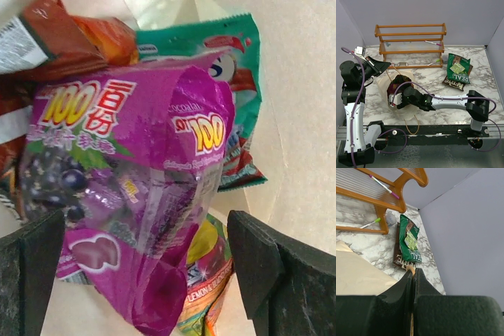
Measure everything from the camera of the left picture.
Along the direction of approach, how far does the orange-red packet at (62, 37) lie ahead of the tips, in centimeters? No need to be exact. Number only. 8
If the jaws kept going straight ahead, would they pass within 3 centimeters of the purple packet at (135, 170)? Return a boolean. true
Is the robot's tool lined up with the teal packet at (236, 67), allowing 3 centimeters of error? Return a boolean. false
Quick one: lateral offset from the jaws to the orange-red packet at (62, 37), in centimeters? No need to be exact. 4 to the left
How far forward along the tool axis does the teal packet at (236, 67) sit relative to the gripper's fingertips, in centimeters? No need to be exact. Number only. 15
